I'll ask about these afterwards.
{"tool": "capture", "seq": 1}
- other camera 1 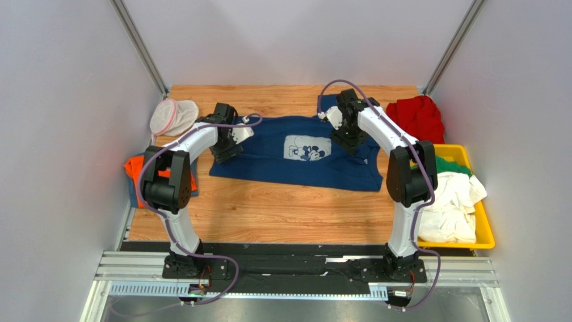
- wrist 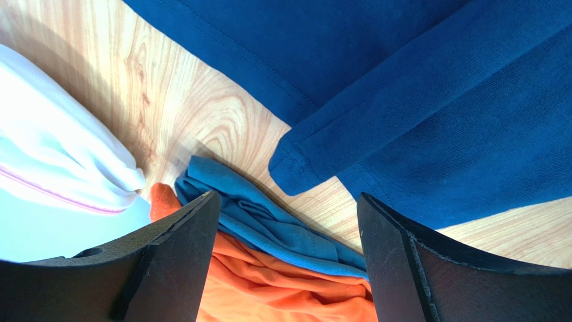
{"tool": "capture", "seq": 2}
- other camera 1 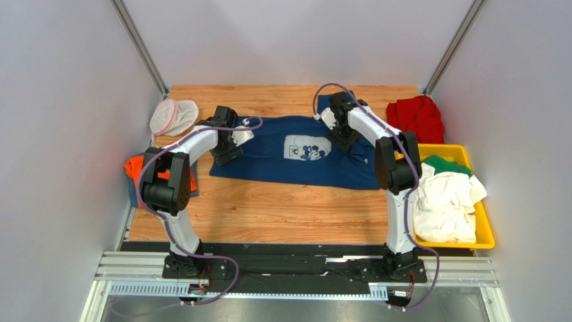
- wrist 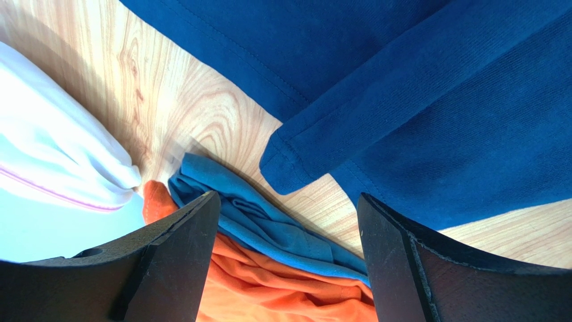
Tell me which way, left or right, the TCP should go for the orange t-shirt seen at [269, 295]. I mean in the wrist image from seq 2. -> left
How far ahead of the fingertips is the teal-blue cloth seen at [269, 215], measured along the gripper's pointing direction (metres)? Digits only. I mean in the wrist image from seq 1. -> 0.04
